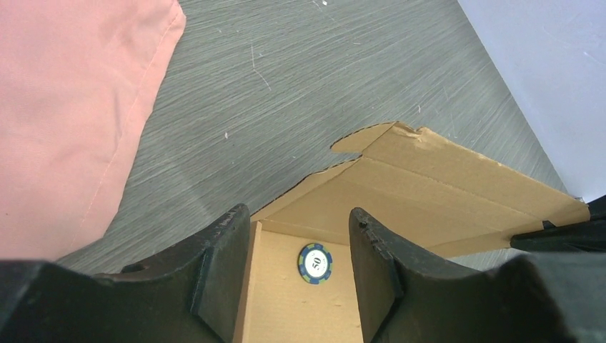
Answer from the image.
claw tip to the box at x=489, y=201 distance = 0.15 m
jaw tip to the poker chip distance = 0.18 m
